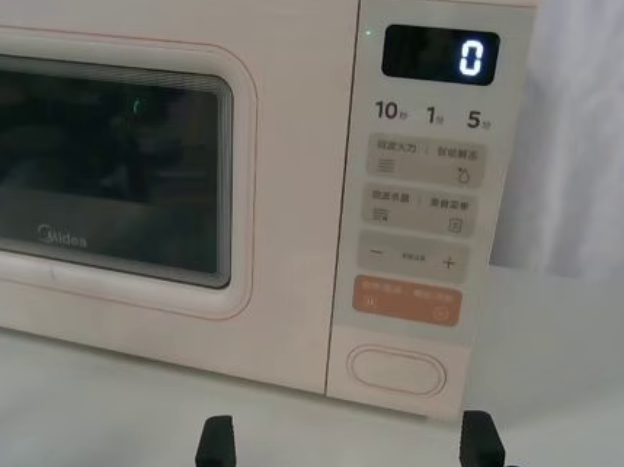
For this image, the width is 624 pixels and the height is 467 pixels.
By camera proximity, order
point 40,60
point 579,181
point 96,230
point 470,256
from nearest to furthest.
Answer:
point 470,256 < point 40,60 < point 96,230 < point 579,181

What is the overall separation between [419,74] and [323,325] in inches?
5.91

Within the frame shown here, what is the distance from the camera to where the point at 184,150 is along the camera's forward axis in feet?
1.061

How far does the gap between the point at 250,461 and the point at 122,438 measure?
0.247ft

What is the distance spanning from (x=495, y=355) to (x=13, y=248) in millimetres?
352

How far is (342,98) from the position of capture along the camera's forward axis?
287mm

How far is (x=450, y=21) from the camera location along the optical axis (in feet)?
0.861

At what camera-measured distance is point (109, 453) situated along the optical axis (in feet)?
1.035

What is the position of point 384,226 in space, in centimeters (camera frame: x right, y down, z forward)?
(3.9, -0.4, 30.4)

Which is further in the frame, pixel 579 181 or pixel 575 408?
pixel 579 181

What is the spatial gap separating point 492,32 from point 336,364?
7.89 inches

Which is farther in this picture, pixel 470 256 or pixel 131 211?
pixel 131 211

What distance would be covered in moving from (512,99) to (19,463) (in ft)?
1.033

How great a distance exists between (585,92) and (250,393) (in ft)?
1.520

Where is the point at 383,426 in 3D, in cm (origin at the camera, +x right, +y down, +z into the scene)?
(4.4, 12.0, 35.2)

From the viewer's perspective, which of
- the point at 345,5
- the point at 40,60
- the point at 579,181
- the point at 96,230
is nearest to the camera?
the point at 345,5

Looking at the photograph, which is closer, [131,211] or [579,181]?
[131,211]

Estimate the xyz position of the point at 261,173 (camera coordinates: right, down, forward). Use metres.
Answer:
(-0.028, -0.032, 0.313)

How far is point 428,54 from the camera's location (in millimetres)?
270

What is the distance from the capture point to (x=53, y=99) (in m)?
0.329

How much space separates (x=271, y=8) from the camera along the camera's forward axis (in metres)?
0.280

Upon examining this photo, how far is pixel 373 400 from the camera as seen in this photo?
0.345 metres

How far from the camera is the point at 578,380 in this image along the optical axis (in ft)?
1.353
